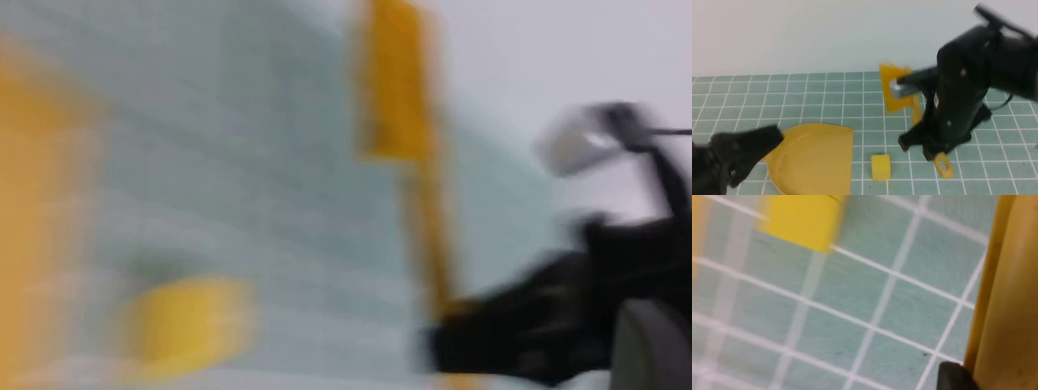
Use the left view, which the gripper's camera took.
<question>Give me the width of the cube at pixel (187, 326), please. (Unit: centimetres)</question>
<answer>5.6 cm wide.</answer>
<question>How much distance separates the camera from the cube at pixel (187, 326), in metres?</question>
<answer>Roughly 0.454 m from the viewpoint.</answer>
